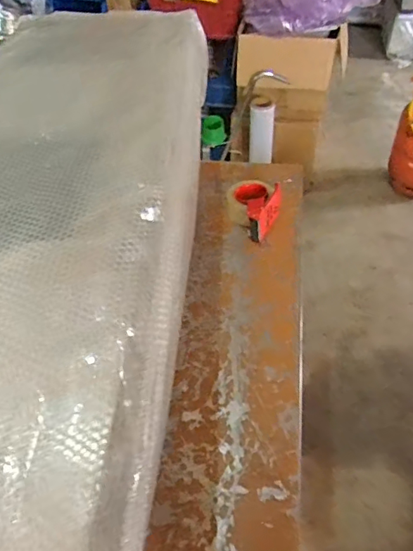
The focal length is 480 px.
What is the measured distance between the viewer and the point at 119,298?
59.4 cm

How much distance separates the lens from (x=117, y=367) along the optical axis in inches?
20.91

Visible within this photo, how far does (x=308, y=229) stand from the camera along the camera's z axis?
221.2 cm

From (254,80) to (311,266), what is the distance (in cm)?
93.9

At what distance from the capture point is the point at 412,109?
2.49 meters

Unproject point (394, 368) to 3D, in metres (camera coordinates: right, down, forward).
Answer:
(0.691, 0.341, 1.764)

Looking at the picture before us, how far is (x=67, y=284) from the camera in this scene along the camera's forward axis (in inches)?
23.82

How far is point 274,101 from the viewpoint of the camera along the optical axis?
2381mm

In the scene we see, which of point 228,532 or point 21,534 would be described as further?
point 228,532

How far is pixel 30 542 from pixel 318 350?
143.0 centimetres

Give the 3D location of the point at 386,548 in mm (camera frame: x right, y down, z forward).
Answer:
(507, 771, 1350)

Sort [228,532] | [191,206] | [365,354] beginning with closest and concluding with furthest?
1. [228,532]
2. [191,206]
3. [365,354]

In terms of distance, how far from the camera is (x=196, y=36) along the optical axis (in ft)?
4.40

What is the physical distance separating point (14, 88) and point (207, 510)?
94.2 cm

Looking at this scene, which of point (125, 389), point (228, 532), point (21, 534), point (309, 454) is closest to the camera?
point (21, 534)

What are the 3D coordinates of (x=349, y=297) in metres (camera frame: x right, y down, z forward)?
(0.554, 0.085, 1.871)

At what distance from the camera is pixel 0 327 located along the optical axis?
0.57m

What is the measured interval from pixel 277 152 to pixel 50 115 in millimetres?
1838

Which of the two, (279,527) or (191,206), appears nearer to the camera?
(279,527)

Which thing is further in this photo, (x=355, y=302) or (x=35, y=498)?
(x=355, y=302)

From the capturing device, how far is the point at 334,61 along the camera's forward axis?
231.7 centimetres

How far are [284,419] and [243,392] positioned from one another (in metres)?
0.09

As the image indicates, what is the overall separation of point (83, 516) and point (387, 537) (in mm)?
1247
